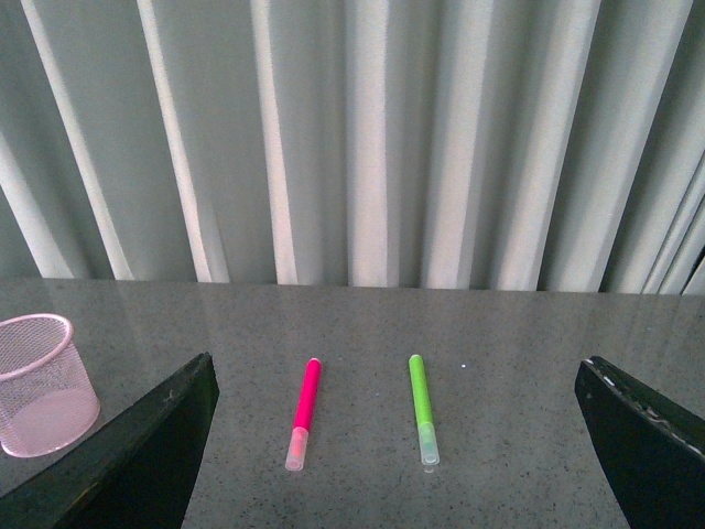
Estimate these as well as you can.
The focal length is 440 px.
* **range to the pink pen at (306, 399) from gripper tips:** 36 cm
